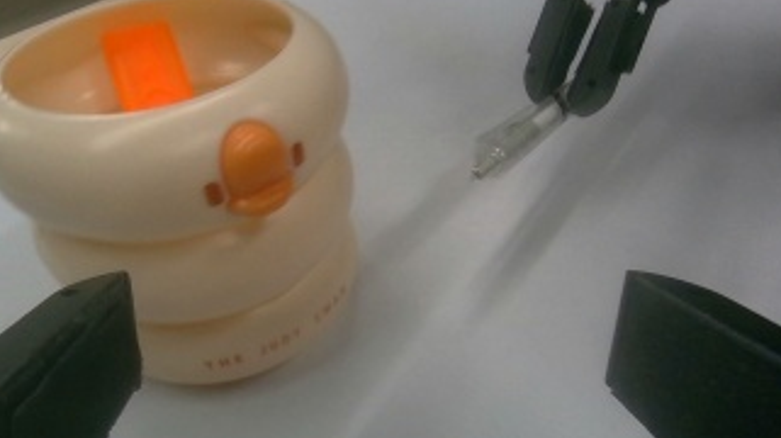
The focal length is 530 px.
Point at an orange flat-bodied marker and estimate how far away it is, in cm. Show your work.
Pixel: (142, 49)
Edge pixels: (113, 74), (179, 56)
Apparent span = sqrt((179 - 113)**2 + (74 - 56)**2) = 68 px
Actual span ~ 2.1 cm
Depth = focal length * actual span / apparent span = 530 * 2.1 / 68 = 16.4 cm
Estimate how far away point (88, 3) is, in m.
1.512
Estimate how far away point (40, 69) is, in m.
0.151
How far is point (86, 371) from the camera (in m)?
0.075
